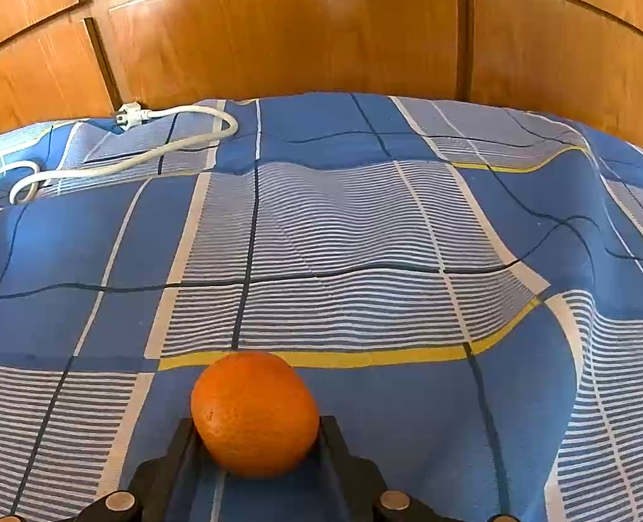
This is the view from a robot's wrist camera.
1. What depth would a depth sensor at the camera report for point x=94, y=331, in centimetres?
15.3 cm
2. how far between point x=366, y=136 and point x=300, y=83
Answer in centimetres.
14.5 cm
3. What distance separates point x=366, y=136 from the camera, in centimetres?
29.2 cm
4. Depth check: which is nearer the camera, point x=386, y=512 or point x=291, y=10?
point x=386, y=512
5. Next, the distance between point x=523, y=52 and point x=345, y=454. Answer in centimetres.
47.4 cm
6. Which of point x=345, y=454 and point x=523, y=52 is at the greater distance from the camera?
point x=523, y=52
7. How far back from the lens is point x=300, y=83, in centimetres?
38.7 cm
